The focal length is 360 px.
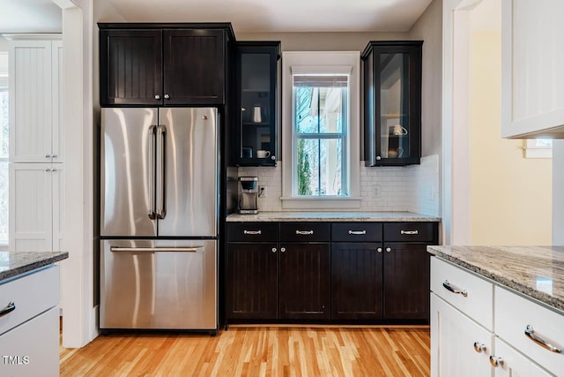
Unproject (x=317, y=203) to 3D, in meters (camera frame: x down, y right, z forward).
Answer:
(0.15, 0.35, 3.52)

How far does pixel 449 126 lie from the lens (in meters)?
2.67

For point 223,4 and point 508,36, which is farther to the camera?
point 223,4

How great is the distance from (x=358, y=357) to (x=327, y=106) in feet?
7.52

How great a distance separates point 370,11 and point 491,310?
8.93 feet

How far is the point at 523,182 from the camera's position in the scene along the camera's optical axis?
3346 mm

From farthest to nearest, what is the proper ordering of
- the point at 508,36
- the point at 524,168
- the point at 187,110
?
the point at 524,168 > the point at 187,110 > the point at 508,36

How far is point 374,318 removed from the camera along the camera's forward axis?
2885 mm

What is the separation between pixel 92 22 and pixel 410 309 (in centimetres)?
333

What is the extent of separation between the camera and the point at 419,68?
315 centimetres

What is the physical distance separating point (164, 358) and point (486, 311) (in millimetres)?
2049

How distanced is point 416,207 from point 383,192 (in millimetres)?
342

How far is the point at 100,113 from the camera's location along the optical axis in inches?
111

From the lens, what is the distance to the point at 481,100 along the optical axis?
11.0 ft

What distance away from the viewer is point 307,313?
2.88 metres

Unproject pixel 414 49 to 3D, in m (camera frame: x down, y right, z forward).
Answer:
(-1.22, 1.17, 3.15)

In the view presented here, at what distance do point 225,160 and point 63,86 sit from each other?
1265 mm

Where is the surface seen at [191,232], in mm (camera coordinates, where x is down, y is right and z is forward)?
(339, -694, 2736)

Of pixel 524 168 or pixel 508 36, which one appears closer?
pixel 508 36

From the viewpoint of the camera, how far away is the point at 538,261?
1.34 m

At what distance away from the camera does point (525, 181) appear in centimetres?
335

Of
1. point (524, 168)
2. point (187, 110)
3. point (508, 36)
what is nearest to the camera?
point (508, 36)

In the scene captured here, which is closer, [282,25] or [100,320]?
[100,320]
